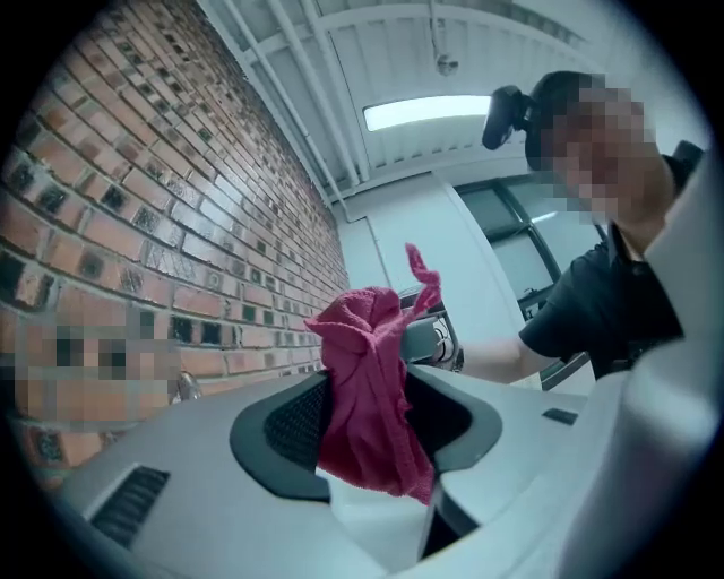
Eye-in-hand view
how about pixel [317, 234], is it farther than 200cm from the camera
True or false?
false

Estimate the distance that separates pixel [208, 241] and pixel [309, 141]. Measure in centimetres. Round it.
124cm

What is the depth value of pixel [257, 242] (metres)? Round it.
0.51m

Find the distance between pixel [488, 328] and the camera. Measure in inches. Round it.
48in

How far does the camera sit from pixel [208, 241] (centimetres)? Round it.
32cm

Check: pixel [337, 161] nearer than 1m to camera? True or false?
false

